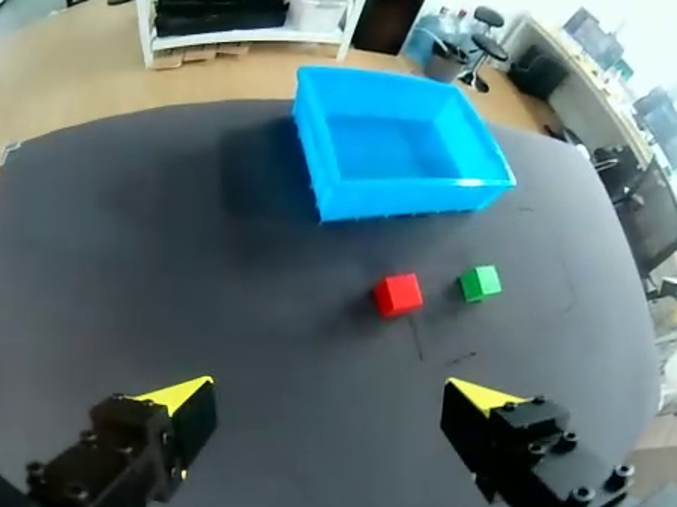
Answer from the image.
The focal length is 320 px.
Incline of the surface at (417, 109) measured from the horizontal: 85°
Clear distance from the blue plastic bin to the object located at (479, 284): 7.0 centimetres
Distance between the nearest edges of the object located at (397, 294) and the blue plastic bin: 6.4 centimetres
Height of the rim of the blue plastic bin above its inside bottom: 6.8 centimetres
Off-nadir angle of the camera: 28°
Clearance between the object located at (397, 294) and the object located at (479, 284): 7.0 centimetres
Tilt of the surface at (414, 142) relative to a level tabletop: 2°
